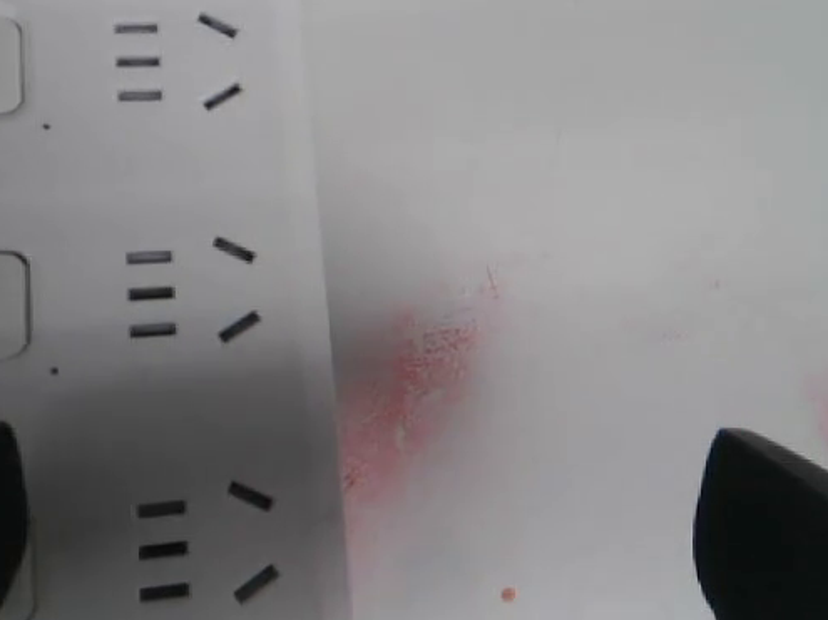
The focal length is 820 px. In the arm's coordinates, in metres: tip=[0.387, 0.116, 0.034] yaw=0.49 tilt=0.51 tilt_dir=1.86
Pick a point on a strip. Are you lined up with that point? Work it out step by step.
Strip: at (270, 574)
Where the gripper would land: (335, 507)
Offset right in the picture ≈ -0.012 m
Offset up in the picture ≈ -0.010 m
Picture right, in the arm's axes = (cos(yaw), sin(yaw)) = (cos(0.49), sin(0.49)) = (0.882, 0.471)
Picture up, in the arm's axes = (-sin(yaw), cos(yaw)) = (-0.471, 0.882)
Move = offset right × picture right + offset up × picture up = -0.012 × (0.882, 0.471) + (-0.010) × (-0.471, 0.882) = (-0.006, -0.014) m
New position = tip + move = (0.387, 0.116) + (-0.006, -0.014) = (0.381, 0.102) m
Length of the move = √((-0.006)² + (-0.014)²) = 0.015 m
Lined up (within 0.02 m)? 0.015 < 0.02, so yes
